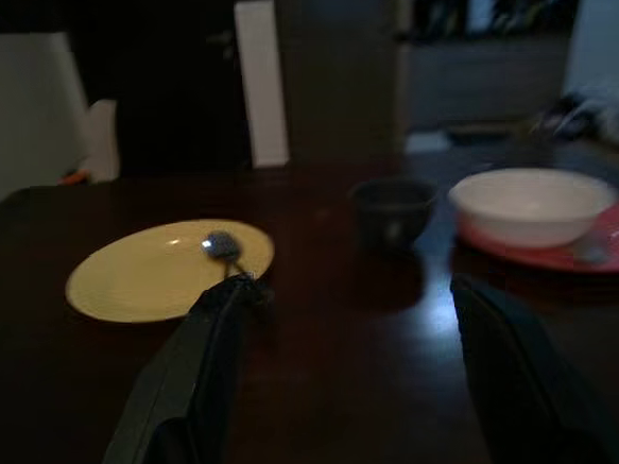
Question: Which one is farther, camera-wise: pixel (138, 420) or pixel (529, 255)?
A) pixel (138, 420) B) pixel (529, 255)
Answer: B) pixel (529, 255)

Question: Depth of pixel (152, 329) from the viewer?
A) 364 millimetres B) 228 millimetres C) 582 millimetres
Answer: A) 364 millimetres

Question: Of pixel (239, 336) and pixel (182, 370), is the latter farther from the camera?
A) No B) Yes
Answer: A) No

